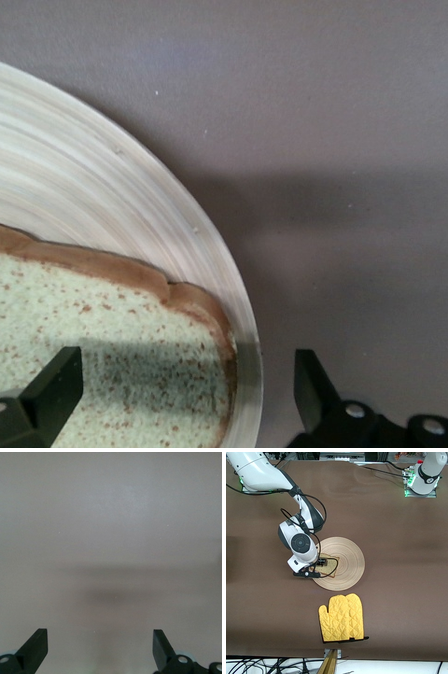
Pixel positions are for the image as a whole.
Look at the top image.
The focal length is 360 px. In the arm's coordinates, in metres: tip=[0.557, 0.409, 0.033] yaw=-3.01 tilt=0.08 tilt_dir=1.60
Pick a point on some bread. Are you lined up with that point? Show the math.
Bread: at (73, 327)
Spot straight below the gripper: (191, 356)
Gap right in the picture ≈ -0.049 m
Gap up in the picture ≈ 0.019 m
Picture right, in the arm's axes = (cos(yaw), sin(yaw)) = (cos(-3.01), sin(-3.01)) = (-0.991, -0.131)
Picture up, in the arm's axes = (-sin(yaw), cos(yaw)) = (0.131, -0.991)
Move = gap right × picture right + gap up × picture up = -0.049 × (-0.991, -0.131) + 0.019 × (0.131, -0.991) = (0.051, -0.012) m
Target = tip + move = (0.557, 0.409) + (0.051, -0.012) = (0.608, 0.397) m
Distance to move = √(0.051² + (-0.012)²) = 0.052 m
Lined up (within 0.02 m)? 0.052 ≥ 0.02, so no
